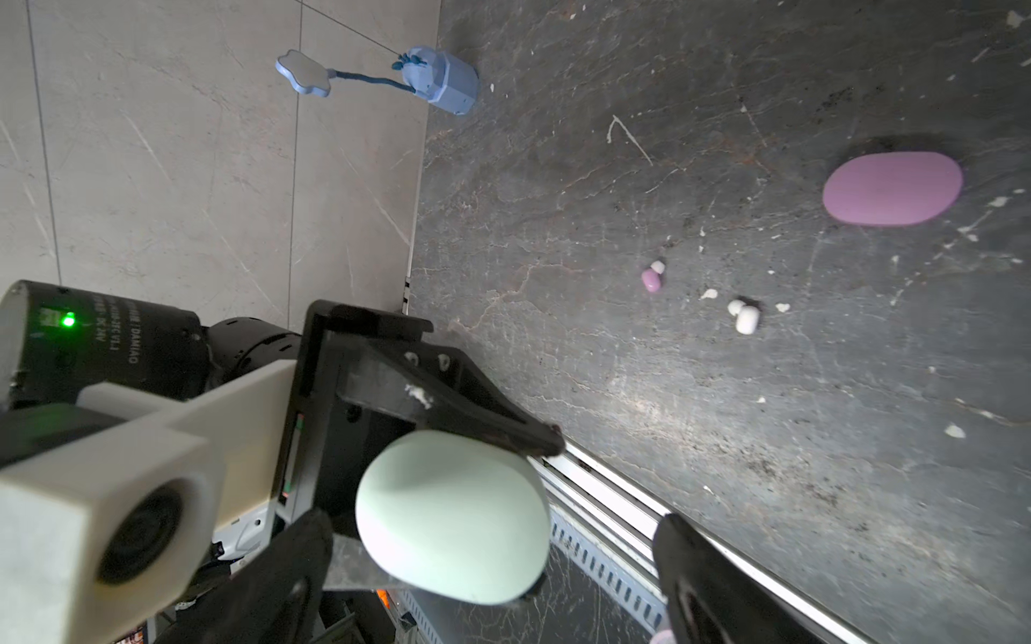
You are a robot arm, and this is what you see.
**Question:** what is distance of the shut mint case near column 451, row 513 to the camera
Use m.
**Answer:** 0.104 m

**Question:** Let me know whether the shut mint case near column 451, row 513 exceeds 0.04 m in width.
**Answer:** Yep

